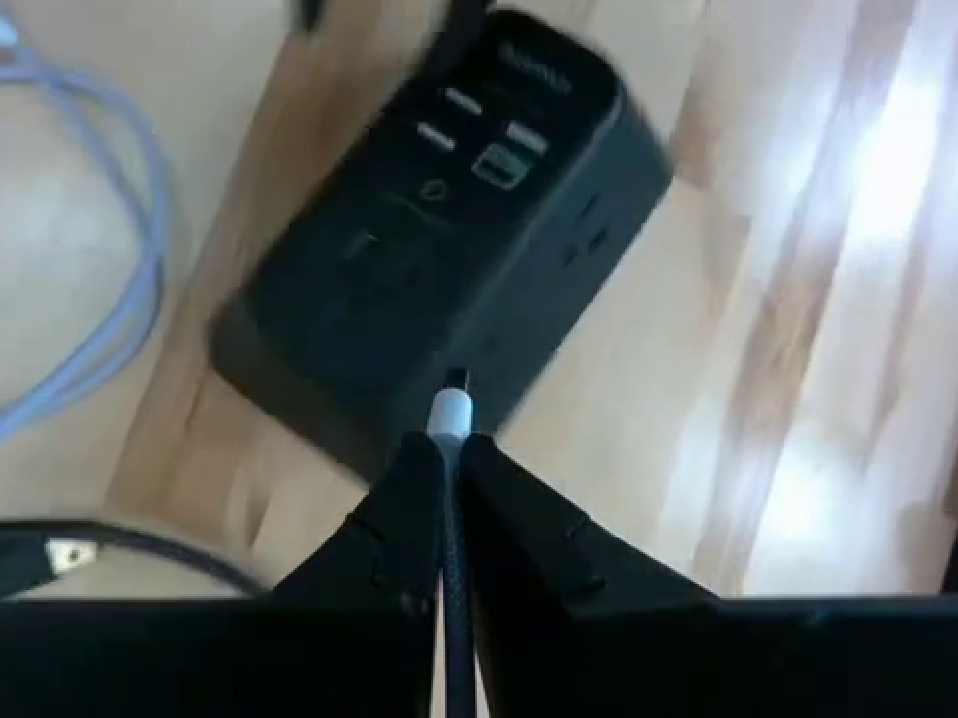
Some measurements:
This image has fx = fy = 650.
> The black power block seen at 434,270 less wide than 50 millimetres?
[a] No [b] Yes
[a]
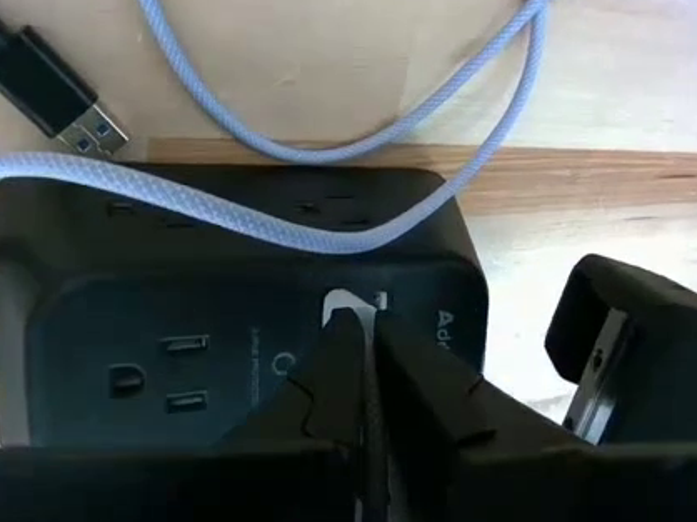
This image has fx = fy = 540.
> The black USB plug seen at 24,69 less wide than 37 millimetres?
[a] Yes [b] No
[a]
